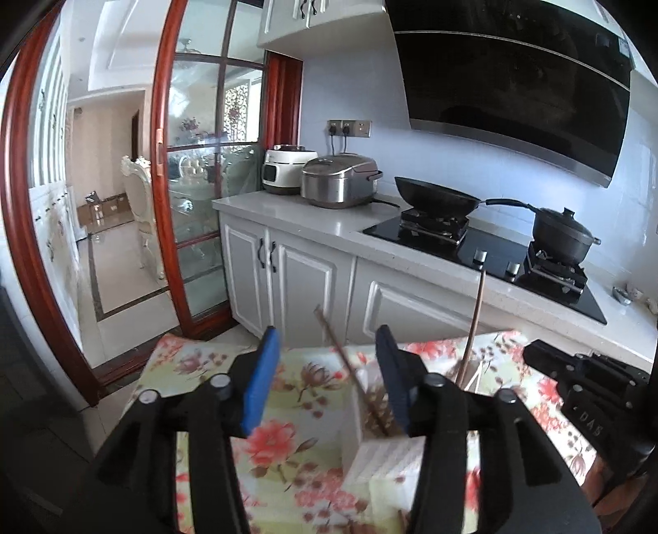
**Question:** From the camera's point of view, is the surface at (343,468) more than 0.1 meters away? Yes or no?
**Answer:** Yes

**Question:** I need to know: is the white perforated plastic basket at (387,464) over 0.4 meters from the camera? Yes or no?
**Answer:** No

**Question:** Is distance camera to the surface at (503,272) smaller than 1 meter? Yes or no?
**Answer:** Yes

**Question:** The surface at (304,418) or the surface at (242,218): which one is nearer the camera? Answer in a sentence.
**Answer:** Measured from the camera, the closer of the surface at (304,418) and the surface at (242,218) is the surface at (304,418).

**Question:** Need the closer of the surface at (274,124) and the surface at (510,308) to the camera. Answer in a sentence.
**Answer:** Checking the surface at (274,124) against the surface at (510,308), the one with less depth is the surface at (510,308).

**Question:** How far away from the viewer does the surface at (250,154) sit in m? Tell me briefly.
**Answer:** The surface at (250,154) sits 1.372 meters from the camera.

